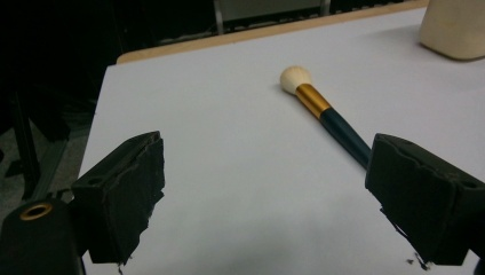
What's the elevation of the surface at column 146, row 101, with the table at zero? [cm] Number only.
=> 0.0
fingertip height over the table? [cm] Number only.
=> 7.9
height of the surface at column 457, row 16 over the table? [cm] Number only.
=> 5.2
